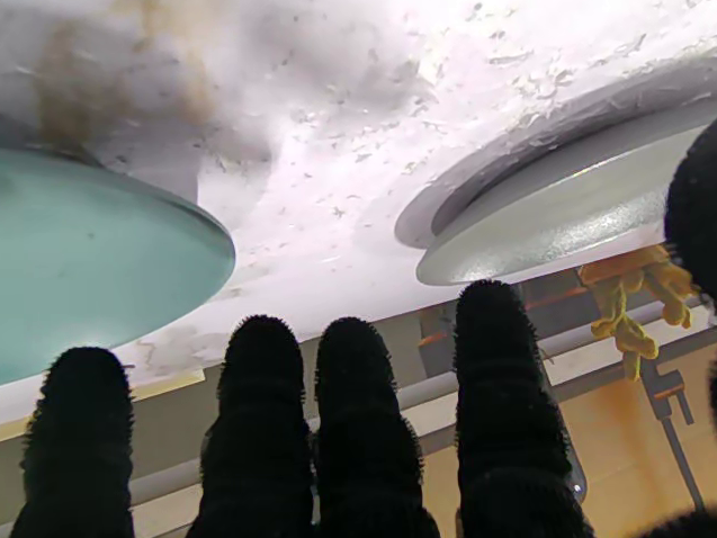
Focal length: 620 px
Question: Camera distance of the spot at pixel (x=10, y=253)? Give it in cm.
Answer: ~15.8cm

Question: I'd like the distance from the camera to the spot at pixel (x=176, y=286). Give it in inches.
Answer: ~7.5in

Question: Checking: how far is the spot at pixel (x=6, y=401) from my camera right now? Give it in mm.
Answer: ~343mm

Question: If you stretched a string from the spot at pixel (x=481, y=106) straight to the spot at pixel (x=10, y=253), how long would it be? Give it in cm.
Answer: ~13.4cm

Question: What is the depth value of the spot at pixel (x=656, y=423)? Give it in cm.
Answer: ~63.5cm

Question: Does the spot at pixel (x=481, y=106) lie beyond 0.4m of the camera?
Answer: no

